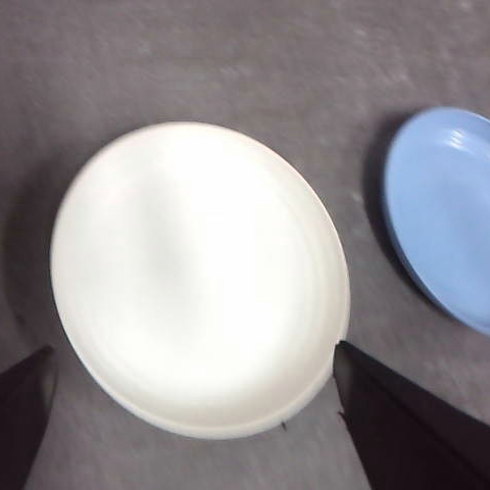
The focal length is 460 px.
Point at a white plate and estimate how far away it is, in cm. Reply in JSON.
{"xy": [200, 277], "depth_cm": 32.3}
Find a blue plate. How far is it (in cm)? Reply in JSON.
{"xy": [460, 218], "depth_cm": 41.1}
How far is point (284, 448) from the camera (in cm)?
30.7
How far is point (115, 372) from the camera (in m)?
0.274
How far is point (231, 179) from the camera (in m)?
0.348
